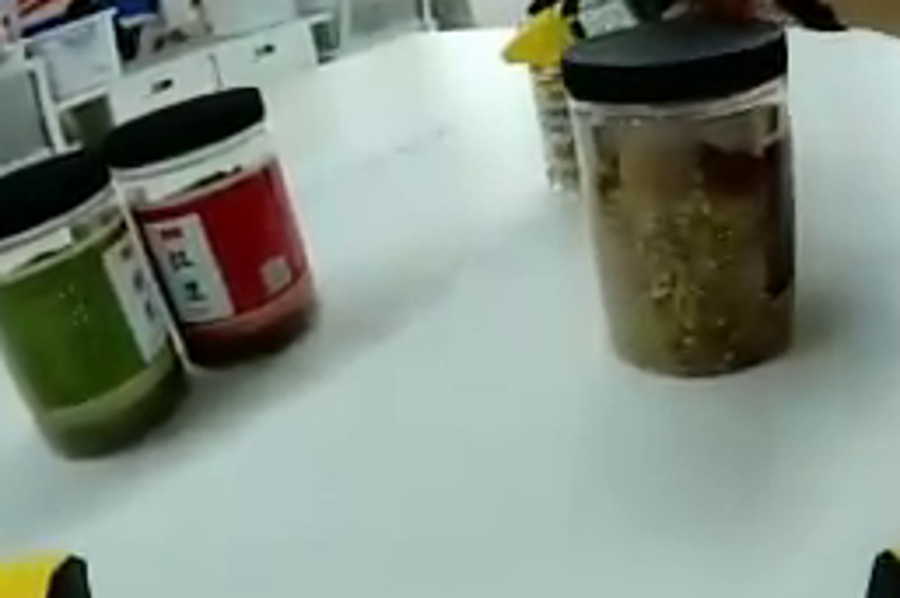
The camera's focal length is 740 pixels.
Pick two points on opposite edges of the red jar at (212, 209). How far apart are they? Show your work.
Physical size ≈ 12.8 cm
Edges: (178, 107), (261, 356)
Size in the image = √((261 - 178)² + (356 - 107)²) = 262 px
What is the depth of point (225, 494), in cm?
25.8
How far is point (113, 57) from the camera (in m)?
2.198
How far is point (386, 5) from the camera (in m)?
2.872
